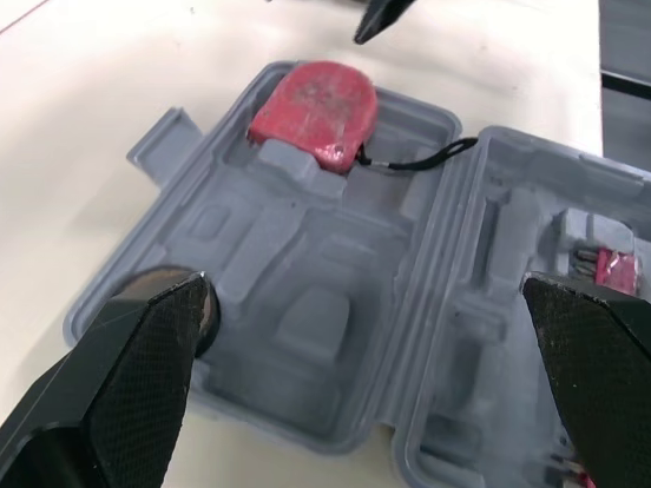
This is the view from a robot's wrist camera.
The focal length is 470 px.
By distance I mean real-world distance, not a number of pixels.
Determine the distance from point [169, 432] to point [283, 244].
It's about 13.2 cm.
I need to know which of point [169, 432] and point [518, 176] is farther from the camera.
My answer is point [518, 176].
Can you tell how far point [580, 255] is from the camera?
I'd say 21.8 cm.
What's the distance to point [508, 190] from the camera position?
23.7 cm, roughly.
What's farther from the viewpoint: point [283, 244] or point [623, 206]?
That's point [623, 206].
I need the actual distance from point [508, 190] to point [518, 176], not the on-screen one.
1.5 cm
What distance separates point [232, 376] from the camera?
It's about 17.1 cm away.
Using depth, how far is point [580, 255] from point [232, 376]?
It comes to 16.8 cm.
